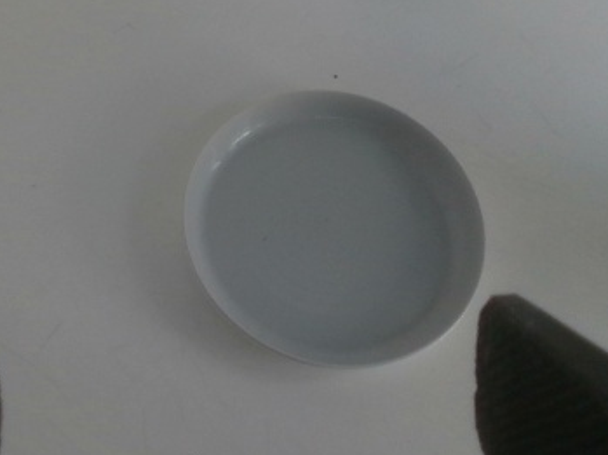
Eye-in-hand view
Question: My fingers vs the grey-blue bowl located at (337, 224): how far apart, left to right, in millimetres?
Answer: Roughly 74 millimetres right for the grey-blue bowl located at (337, 224).

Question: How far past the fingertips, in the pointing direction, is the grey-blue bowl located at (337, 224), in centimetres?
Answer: 35.7 centimetres.

